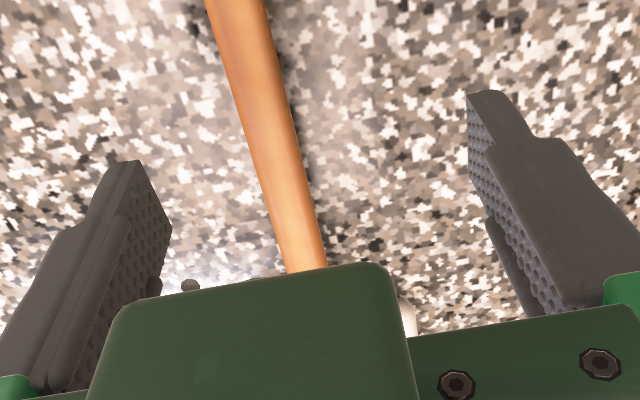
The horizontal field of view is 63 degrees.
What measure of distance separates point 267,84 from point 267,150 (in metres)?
0.03

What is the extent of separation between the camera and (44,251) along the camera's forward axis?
264 mm

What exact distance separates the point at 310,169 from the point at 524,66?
0.10m

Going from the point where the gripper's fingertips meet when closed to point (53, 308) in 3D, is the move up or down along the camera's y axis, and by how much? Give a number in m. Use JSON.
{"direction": "down", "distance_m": 0.032}

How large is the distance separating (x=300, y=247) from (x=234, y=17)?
104 millimetres

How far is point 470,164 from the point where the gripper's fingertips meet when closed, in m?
0.05

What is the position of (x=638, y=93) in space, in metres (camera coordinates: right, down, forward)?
(0.140, -0.047, 0.230)

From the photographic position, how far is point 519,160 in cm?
11.7

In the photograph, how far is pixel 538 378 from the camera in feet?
0.21

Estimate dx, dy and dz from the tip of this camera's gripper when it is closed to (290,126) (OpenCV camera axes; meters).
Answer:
(-0.008, -0.019, 0.047)

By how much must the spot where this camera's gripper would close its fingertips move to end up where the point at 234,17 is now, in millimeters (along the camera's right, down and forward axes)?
(-26, -52, 21)

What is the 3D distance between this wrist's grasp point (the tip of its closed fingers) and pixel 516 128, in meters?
0.06

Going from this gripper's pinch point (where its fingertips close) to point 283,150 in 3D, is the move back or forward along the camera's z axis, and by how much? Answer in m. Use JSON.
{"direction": "forward", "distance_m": 0.051}

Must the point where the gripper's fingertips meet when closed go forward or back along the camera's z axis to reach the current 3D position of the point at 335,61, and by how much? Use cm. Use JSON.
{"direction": "forward", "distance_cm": 5.5}

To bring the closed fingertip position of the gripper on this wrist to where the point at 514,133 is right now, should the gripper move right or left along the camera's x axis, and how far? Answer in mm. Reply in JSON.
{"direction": "right", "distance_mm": 50}

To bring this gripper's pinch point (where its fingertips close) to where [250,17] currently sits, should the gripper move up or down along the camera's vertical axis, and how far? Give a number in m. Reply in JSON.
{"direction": "up", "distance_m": 0.052}

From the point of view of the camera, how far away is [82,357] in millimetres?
106

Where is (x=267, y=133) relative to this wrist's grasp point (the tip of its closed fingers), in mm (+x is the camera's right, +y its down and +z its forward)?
(-17, -16, 46)

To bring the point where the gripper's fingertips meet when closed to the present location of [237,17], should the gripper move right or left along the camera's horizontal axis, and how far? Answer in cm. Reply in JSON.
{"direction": "left", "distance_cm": 2.5}

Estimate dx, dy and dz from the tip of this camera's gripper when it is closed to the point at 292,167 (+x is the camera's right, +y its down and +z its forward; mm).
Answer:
(-8, -3, 56)
